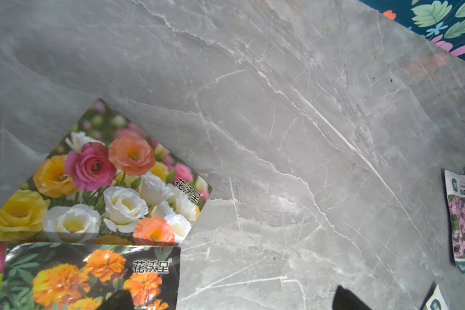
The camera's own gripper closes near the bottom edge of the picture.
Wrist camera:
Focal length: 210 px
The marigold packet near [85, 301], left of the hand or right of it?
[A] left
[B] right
A

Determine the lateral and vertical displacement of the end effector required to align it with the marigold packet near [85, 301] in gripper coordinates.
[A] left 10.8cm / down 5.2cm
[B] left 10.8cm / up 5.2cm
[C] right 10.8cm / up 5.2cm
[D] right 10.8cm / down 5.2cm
A

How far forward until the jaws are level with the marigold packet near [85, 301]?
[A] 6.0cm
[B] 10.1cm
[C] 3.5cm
C

